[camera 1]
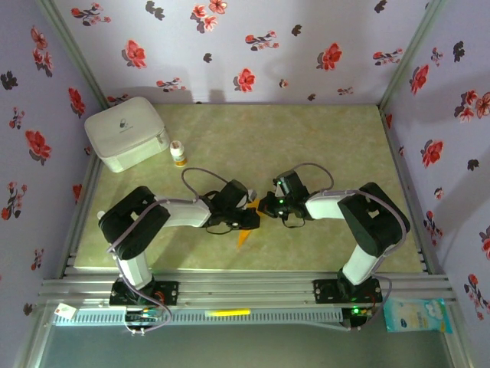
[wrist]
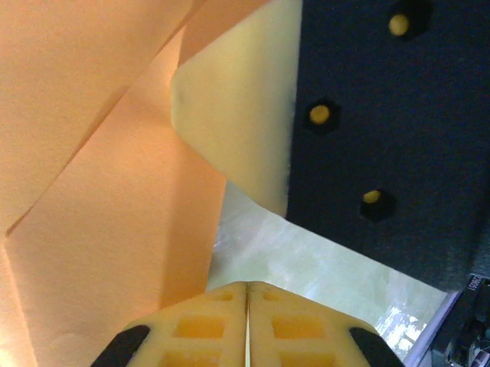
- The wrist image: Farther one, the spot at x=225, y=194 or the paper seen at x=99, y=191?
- The spot at x=225, y=194
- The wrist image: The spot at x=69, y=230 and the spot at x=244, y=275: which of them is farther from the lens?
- The spot at x=244, y=275
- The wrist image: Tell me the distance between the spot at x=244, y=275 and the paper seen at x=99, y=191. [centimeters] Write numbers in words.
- Five centimetres
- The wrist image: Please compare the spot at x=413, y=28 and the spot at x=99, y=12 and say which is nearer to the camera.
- The spot at x=413, y=28
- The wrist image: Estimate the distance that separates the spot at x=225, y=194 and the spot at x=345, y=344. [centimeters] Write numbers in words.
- Five centimetres
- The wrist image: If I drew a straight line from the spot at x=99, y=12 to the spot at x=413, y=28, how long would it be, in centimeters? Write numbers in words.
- Six centimetres
